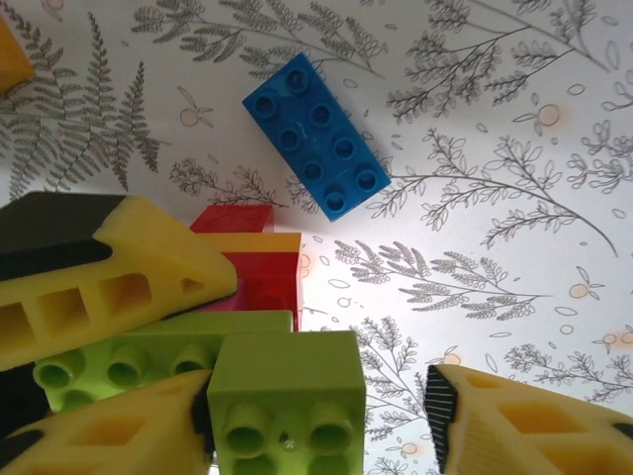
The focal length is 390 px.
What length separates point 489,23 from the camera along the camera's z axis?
0.155 meters

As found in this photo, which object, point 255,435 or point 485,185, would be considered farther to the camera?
point 485,185

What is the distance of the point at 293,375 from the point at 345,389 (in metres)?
0.011

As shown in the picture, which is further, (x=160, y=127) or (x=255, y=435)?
(x=160, y=127)

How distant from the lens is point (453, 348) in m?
0.210

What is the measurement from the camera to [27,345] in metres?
0.082

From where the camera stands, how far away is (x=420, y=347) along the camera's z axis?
212 mm

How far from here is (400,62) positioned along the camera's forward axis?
163 millimetres

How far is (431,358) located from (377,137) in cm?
12.5

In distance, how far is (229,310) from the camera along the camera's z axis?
10.3cm

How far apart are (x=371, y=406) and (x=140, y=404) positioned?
0.184m

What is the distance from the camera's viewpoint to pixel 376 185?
0.159 meters

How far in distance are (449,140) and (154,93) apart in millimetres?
136

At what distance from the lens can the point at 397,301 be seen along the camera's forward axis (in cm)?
20.3

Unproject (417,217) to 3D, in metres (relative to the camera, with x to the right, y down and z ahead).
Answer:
(0.047, -0.010, 0.186)

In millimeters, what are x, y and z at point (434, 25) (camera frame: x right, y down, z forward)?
(47, -87, 157)

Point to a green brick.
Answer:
[287,396]

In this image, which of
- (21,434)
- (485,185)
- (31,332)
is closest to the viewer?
(21,434)
